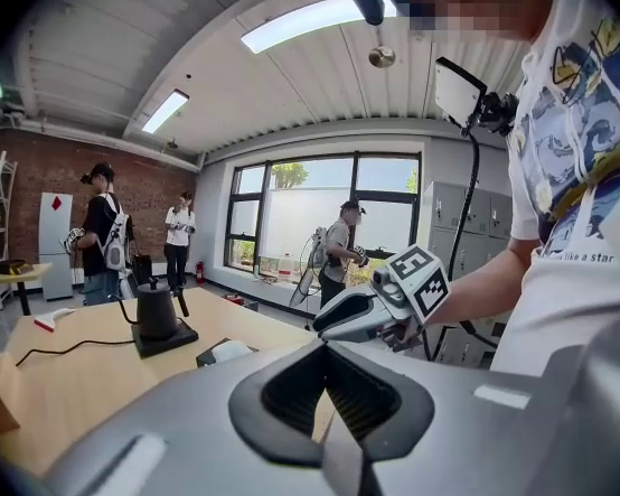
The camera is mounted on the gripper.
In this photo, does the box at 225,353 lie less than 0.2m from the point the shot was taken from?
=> Nope.
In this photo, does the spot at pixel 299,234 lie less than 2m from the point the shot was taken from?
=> Nope.
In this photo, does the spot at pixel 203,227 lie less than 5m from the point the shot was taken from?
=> Yep.
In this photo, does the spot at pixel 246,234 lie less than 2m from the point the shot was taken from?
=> Nope.
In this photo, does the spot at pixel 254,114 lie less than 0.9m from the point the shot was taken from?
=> Nope.
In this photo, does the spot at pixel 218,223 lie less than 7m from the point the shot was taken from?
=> Yep.
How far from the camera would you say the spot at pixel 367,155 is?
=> About 2.29m.
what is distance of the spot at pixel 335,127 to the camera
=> About 2.10m.
